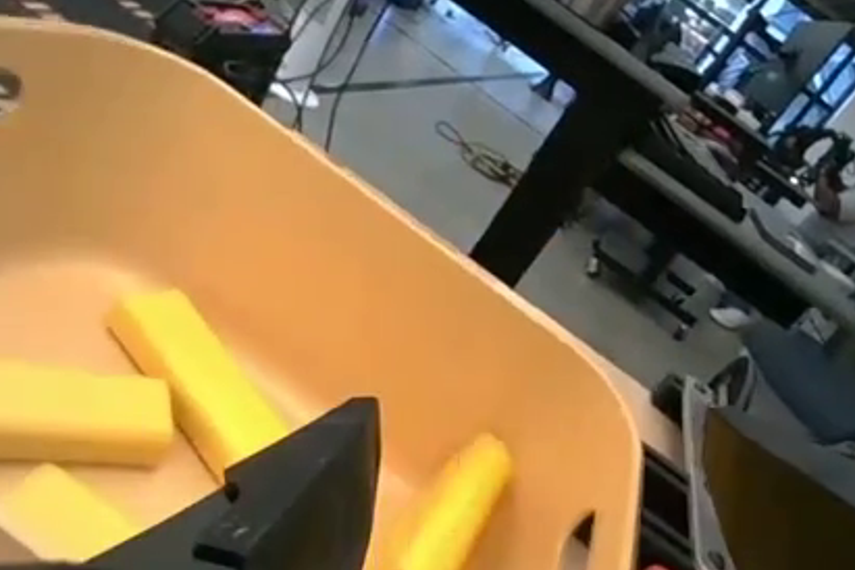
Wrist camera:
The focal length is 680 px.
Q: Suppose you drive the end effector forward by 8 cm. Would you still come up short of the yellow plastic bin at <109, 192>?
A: yes
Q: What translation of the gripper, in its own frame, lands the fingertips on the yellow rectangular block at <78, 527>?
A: Go 10.6 cm to the left, 4.1 cm down and 3.1 cm forward.
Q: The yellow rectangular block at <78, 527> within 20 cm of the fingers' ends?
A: yes
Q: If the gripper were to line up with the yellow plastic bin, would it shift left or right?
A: For the yellow plastic bin, it's left.
